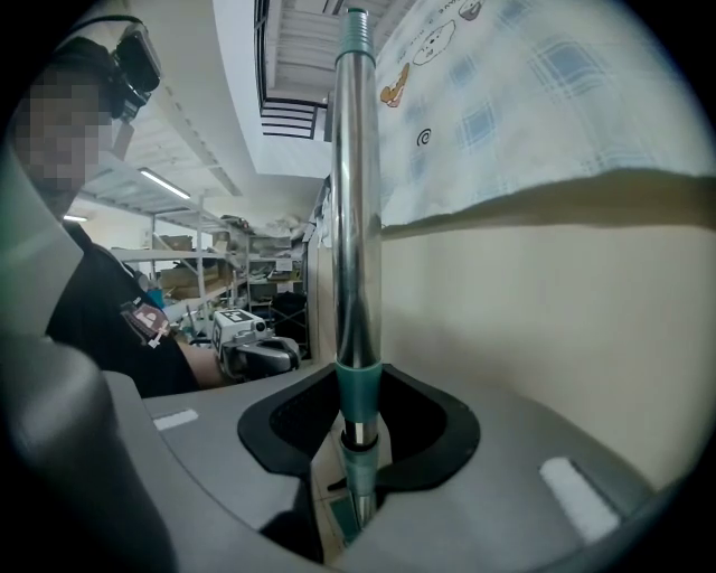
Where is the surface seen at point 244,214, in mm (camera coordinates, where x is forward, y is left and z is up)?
(2422, 1955, 1184)

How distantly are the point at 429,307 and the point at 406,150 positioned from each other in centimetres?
19.6

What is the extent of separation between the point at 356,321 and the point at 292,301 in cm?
233.1

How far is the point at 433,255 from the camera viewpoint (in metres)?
0.170

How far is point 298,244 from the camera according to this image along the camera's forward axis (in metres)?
2.902

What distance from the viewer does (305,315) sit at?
212.7 cm

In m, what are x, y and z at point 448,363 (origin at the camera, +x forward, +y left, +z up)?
(0.151, -0.090, -0.081)

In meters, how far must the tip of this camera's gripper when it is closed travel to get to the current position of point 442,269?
0.125

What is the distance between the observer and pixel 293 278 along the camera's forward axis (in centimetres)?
296.4

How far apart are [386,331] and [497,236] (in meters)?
0.211

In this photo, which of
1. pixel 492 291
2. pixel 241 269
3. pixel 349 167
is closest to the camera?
pixel 349 167

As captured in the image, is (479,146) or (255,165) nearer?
(479,146)

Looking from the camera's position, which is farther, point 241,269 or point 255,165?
point 241,269

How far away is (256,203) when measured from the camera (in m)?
2.425

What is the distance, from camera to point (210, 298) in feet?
4.869

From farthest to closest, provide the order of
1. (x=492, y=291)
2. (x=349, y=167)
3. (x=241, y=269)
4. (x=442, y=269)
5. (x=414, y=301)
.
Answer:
(x=241, y=269), (x=414, y=301), (x=442, y=269), (x=492, y=291), (x=349, y=167)

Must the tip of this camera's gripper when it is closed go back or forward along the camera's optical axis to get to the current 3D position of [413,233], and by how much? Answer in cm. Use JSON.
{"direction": "forward", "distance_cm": 9.2}

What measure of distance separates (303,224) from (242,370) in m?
2.881

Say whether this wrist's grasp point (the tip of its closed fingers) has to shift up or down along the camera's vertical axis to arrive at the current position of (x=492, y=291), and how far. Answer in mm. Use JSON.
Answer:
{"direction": "up", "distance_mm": 47}

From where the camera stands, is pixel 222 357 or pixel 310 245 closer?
pixel 222 357

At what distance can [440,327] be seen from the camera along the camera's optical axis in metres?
0.164

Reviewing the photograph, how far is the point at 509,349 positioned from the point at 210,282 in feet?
7.461

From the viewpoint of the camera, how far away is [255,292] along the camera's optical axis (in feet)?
9.182

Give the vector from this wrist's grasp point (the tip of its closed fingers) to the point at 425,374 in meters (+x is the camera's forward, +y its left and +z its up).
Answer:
(0.075, -0.087, -0.056)

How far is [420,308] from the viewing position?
19.4cm

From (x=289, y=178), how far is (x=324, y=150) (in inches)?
24.87

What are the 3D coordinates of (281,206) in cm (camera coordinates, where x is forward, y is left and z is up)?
(256.6, 132.7, 131.6)
